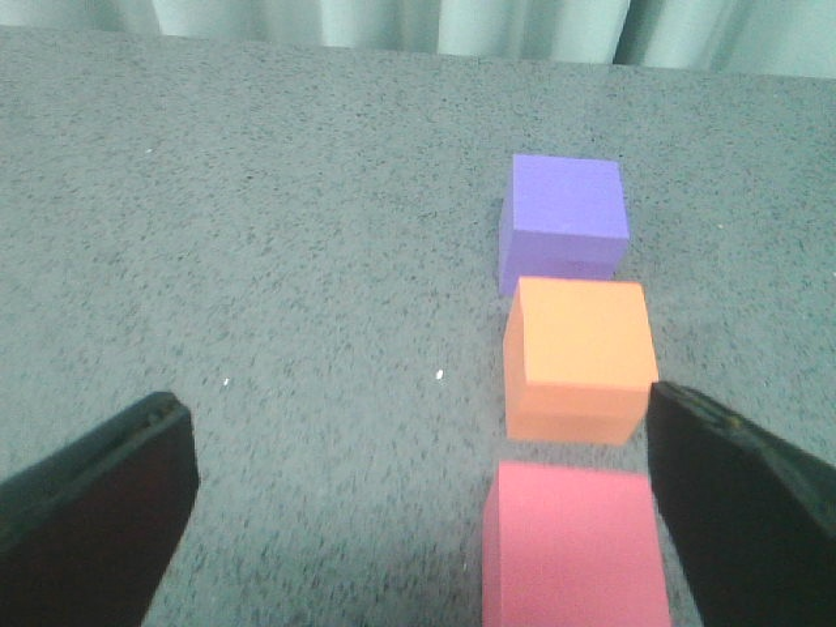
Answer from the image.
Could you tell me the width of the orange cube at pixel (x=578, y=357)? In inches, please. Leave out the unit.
3.1
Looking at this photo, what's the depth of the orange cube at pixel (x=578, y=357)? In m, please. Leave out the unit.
0.283
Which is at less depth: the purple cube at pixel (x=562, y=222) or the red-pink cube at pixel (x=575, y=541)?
red-pink cube
